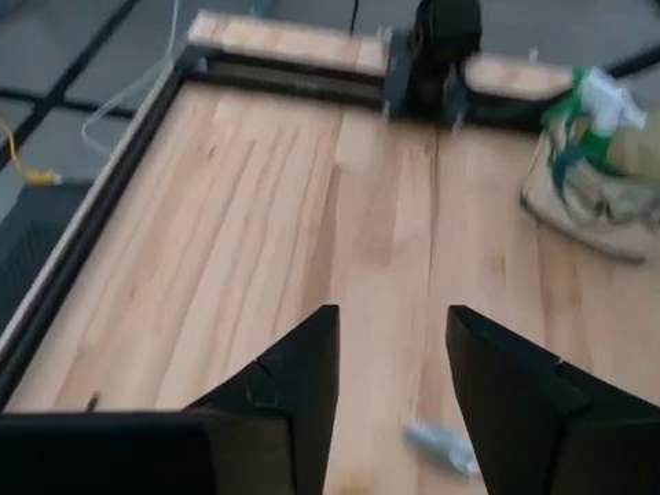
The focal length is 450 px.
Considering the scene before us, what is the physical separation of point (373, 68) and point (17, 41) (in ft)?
7.011

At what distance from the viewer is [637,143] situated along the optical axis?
522 mm

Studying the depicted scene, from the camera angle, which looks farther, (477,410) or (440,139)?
(440,139)

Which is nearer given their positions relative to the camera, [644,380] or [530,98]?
[644,380]

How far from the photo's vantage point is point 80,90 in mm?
1948

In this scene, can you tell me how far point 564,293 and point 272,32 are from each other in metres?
0.618

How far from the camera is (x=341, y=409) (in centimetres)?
43.5

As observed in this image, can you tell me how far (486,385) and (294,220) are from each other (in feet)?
1.599

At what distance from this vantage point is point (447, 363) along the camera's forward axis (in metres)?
0.462

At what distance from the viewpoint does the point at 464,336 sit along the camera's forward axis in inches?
3.52

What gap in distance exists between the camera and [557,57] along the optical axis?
2253 millimetres

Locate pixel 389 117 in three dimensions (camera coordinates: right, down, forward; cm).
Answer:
(9.1, -19.6, 66.8)

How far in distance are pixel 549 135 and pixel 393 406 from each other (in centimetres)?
35.3

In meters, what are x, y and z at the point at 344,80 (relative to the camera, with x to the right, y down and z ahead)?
(0.023, -0.261, 0.695)

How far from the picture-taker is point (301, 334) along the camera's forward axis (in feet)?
0.287

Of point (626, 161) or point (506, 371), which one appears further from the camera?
point (626, 161)

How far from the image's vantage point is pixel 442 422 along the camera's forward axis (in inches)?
16.92

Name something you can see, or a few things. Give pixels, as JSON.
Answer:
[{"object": "bag", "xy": [627, 172]}]
